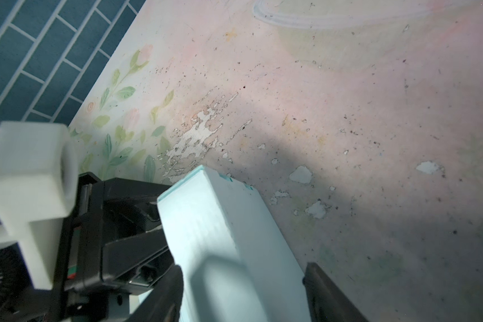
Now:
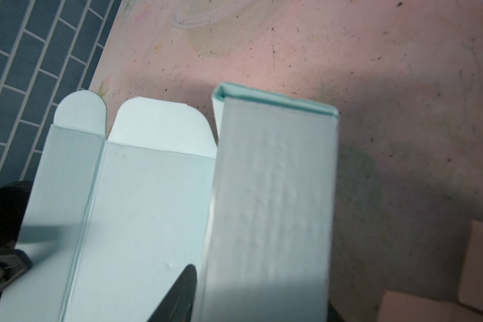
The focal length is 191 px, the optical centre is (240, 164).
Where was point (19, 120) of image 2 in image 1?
[21, 71]
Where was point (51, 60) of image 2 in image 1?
[72, 9]
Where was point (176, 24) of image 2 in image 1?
[259, 16]
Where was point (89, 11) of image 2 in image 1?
out of view
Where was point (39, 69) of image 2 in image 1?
[56, 15]
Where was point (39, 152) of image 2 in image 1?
[38, 114]
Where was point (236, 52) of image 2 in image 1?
[352, 72]
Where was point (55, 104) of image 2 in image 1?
[67, 61]
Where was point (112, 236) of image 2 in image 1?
hidden
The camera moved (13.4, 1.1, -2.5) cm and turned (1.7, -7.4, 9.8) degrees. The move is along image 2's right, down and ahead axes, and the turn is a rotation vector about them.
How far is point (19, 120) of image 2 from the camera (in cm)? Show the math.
In image 1: (21, 71)
Lens distortion: small, but non-square pixels can throw off triangulation
Depth ≈ 46.8 cm
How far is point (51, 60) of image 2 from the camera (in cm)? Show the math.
In image 1: (72, 9)
Lens distortion: small, but non-square pixels can throw off triangulation
Depth ≈ 47.9 cm
